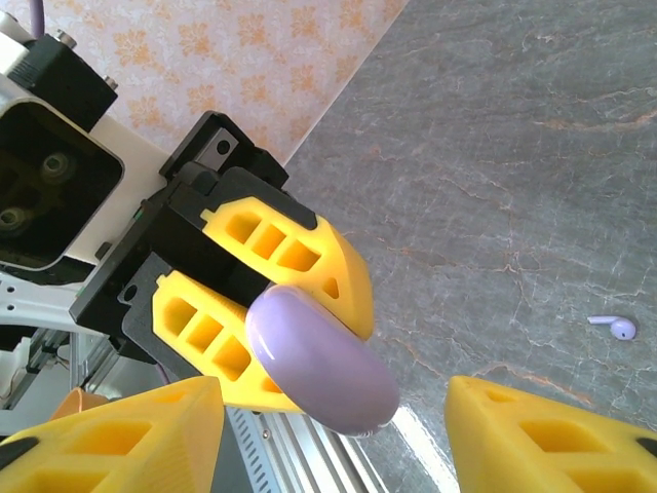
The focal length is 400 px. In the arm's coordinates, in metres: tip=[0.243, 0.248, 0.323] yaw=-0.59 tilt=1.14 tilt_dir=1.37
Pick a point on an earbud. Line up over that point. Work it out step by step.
Earbud: pixel (623, 329)
Going straight down, the gripper lands at: (338, 395)
Gap right in the image ~ 0.048 m
Gap up in the image ~ 0.084 m
Image right, in the arm's axes = (cos(yaw), sin(yaw)) = (cos(-0.59), sin(-0.59)) = (0.831, -0.556)
Image up, in the arm's axes = (-sin(yaw), cos(yaw)) = (0.556, 0.831)
Move = gap right * image right + gap up * image up = 0.048 * (0.831, -0.556) + 0.084 * (0.556, 0.831) = (0.087, 0.043) m
Target = tip + move = (0.243, 0.248) + (0.087, 0.043) = (0.330, 0.291) m
Distance to move = sqrt(0.087**2 + 0.043**2) = 0.097 m
Lined up before moving (within 0.02 m)? 0.097 >= 0.02, so no
